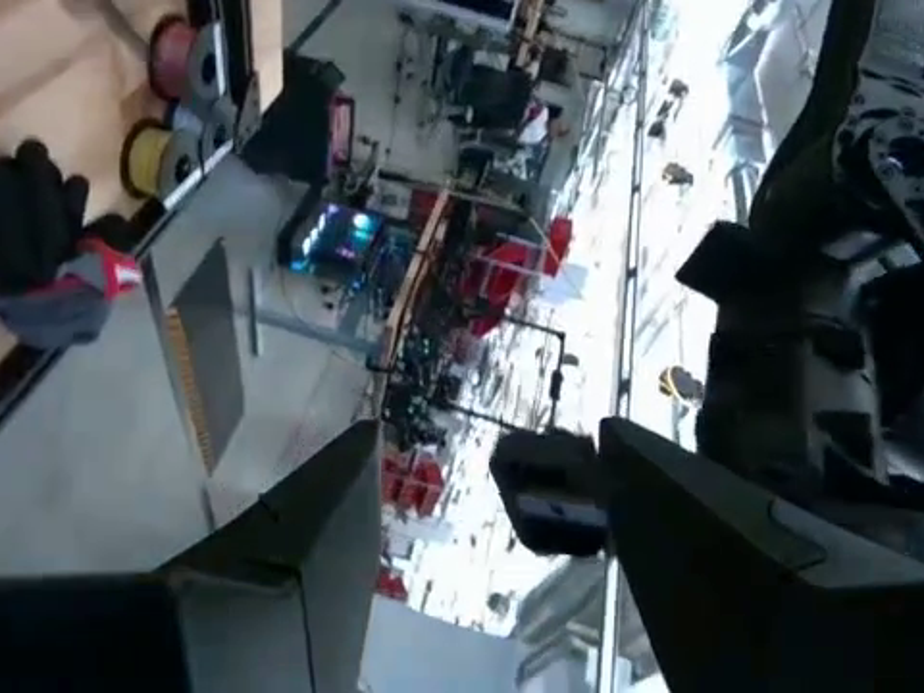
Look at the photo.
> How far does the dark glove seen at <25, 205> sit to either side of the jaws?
The horizontal offset in the image from the tool tip to the dark glove seen at <25, 205> is 24.4 cm left.
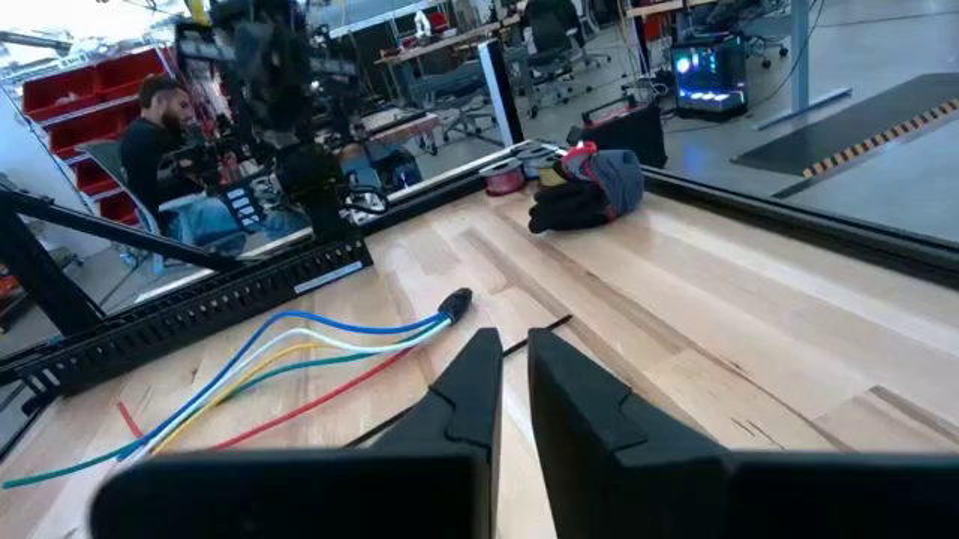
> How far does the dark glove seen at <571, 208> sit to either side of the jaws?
The horizontal offset in the image from the tool tip to the dark glove seen at <571, 208> is 9.0 cm right.
